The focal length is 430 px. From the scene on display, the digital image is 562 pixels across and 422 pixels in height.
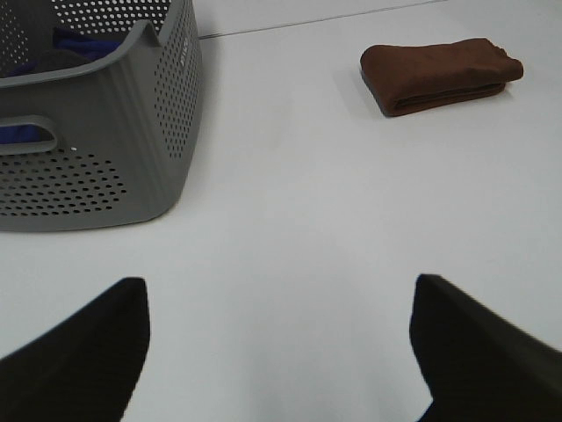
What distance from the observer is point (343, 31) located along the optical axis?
687 mm

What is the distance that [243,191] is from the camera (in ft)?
1.571

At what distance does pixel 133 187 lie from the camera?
1.347ft

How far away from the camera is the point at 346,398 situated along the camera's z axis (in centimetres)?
33.5

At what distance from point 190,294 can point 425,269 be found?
21.9 centimetres

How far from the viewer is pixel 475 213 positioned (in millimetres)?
443

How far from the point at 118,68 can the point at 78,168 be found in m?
0.106

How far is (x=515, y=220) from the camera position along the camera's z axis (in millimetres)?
435

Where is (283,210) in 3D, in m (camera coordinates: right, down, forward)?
(0.004, 0.020, 0.459)

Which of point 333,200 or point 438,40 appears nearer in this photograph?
point 333,200

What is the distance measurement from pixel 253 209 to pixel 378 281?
0.148 metres

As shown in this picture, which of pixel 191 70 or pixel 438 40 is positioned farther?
pixel 438 40

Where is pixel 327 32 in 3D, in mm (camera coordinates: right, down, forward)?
(75, -252, 687)

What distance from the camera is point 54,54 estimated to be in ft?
1.701

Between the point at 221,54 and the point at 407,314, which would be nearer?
the point at 407,314

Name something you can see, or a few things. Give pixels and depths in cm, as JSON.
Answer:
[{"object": "folded towel", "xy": [441, 74], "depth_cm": 52.0}]

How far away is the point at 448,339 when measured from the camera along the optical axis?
3.92 inches

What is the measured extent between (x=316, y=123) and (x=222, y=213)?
0.576ft
